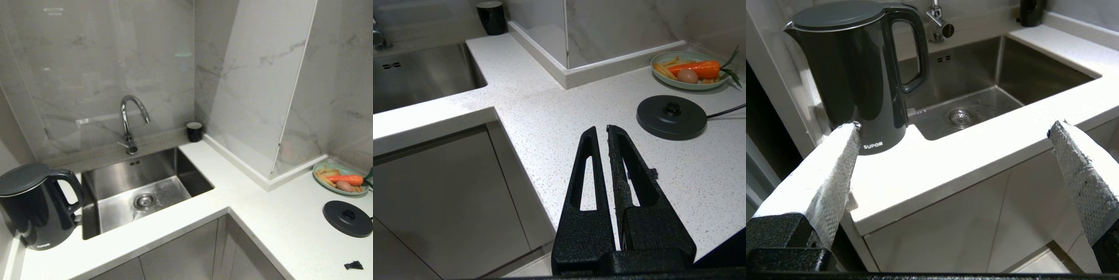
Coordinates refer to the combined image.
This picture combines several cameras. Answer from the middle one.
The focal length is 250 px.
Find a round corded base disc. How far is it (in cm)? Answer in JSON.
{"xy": [671, 117], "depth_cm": 49.4}
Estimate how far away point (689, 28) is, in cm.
72.3
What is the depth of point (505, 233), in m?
0.902
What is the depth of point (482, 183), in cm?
71.0
